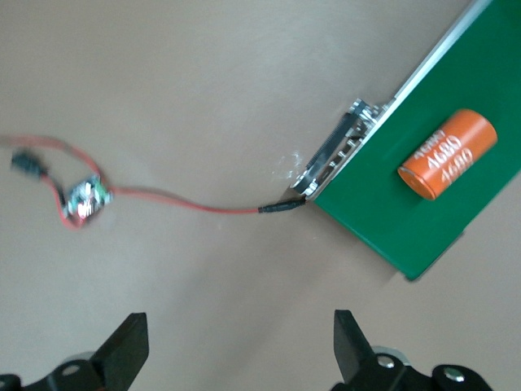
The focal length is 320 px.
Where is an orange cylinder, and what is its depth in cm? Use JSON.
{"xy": [461, 140], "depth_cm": 29.9}
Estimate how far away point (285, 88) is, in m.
0.38
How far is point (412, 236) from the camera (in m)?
0.34
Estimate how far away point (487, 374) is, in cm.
45.9
